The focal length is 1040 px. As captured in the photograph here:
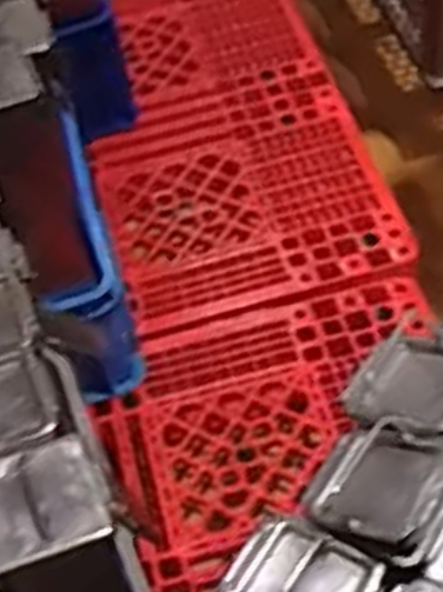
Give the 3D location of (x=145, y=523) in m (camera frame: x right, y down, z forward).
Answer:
(-0.116, 0.349, 1.579)

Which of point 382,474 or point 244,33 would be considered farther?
point 244,33

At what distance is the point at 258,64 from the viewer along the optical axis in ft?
6.957

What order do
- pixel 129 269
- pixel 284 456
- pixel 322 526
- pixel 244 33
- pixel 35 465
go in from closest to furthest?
1. pixel 322 526
2. pixel 35 465
3. pixel 284 456
4. pixel 129 269
5. pixel 244 33

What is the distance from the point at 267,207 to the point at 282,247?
0.110 m

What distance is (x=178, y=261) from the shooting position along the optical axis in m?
1.831

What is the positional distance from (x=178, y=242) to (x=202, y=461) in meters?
0.443

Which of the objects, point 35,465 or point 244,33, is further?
point 244,33

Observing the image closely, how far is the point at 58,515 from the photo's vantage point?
882 mm

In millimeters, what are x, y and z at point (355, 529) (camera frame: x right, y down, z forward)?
(107, 186, 816)

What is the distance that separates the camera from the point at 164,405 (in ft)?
5.415

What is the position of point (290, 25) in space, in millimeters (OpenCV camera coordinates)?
(140, -533, 2149)

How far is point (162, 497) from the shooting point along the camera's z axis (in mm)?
1582

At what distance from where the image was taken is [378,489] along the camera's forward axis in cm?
85.4

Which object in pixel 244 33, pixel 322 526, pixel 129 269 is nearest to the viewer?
pixel 322 526

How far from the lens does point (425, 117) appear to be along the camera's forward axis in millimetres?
2192

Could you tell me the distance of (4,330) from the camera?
986 mm

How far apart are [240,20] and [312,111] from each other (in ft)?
0.988

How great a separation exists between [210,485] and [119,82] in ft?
2.921

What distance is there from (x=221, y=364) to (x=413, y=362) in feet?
2.567

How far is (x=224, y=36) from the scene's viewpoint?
2.170 meters

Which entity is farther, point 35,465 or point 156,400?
point 156,400

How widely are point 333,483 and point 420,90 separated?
1486 millimetres
